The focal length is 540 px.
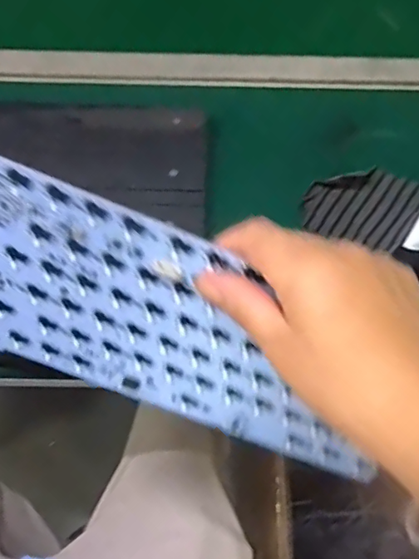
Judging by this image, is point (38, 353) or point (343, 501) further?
point (343, 501)

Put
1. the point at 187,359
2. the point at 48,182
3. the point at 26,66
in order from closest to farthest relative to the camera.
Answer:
the point at 48,182 → the point at 187,359 → the point at 26,66

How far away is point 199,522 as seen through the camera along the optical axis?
0.55 meters

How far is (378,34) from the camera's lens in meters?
0.62

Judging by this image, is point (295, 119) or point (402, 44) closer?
point (295, 119)

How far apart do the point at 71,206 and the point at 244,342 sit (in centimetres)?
11.4

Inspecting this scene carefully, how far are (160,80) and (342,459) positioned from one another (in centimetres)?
40.1

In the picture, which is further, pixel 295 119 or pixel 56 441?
pixel 56 441

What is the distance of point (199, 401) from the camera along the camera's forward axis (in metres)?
0.32

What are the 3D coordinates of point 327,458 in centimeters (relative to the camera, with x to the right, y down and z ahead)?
(7.5, 11.4, 33.4)

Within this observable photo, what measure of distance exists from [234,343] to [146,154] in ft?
0.84

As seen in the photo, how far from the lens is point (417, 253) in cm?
42.0

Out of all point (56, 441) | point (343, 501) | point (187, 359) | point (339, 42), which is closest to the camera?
point (187, 359)

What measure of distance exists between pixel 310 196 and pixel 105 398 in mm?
747

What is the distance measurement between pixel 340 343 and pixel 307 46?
1.629 feet

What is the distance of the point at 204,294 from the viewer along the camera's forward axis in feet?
0.87

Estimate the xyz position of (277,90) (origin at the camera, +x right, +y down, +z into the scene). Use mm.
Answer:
(66, -183, 537)

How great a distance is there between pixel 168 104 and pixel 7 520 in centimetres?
56.2

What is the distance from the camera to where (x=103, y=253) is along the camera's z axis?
0.27 meters

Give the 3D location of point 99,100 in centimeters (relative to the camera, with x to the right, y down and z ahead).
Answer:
(-10.5, -16.9, 52.2)

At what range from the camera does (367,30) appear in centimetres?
61.7

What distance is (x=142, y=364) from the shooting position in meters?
0.31

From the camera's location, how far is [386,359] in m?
0.21
